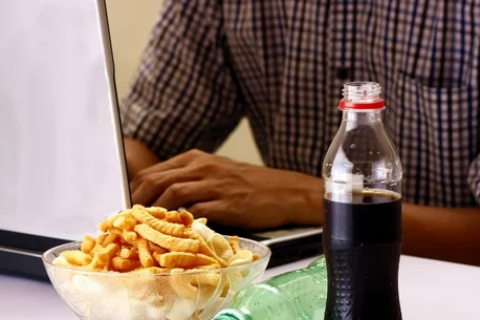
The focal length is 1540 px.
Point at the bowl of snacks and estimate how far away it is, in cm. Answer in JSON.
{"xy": [152, 273], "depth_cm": 105.7}
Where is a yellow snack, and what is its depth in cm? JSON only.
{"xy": [167, 239], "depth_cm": 107.0}
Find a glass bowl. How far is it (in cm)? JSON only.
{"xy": [152, 296], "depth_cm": 106.4}
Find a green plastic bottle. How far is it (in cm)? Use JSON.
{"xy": [273, 315], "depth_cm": 104.8}
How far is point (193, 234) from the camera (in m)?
1.090
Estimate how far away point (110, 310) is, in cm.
108.4
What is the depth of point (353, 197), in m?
1.025
